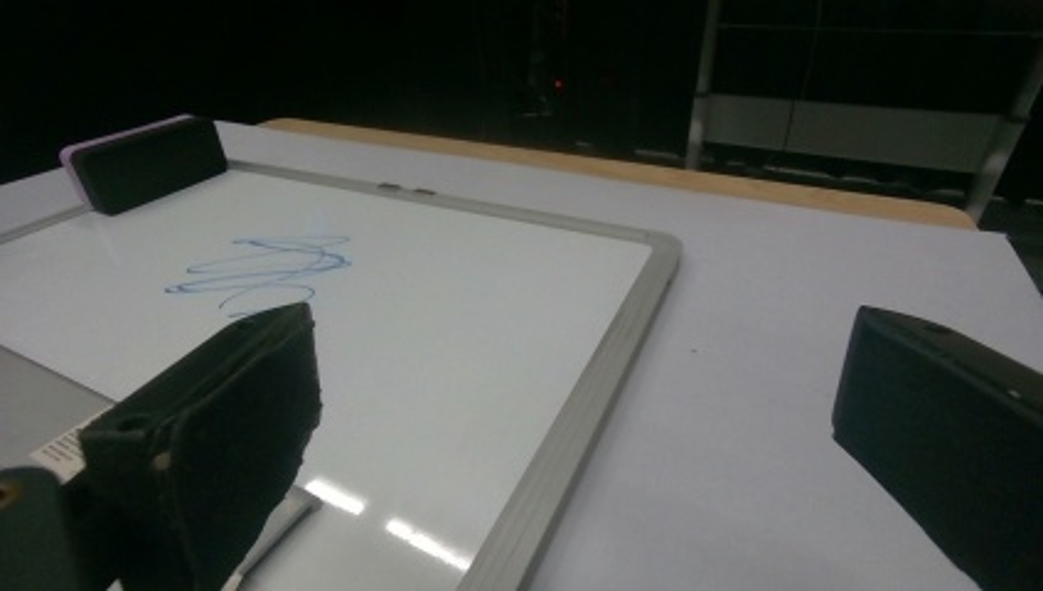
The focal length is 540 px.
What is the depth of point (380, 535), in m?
0.180
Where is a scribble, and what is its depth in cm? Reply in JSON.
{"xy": [264, 267], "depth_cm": 33.4}
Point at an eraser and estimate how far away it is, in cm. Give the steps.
Location: (148, 158)
Endpoints: (82, 185), (217, 140)
Size in pixels = √((217 - 82)² + (185 - 140)²) = 142 px
Actual size ≈ 10.7 cm
Distance = focal length · actual size / size in pixels = 540 · 10.7 / 142 = 40.7 cm
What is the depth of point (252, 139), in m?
0.596
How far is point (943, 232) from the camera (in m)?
0.356
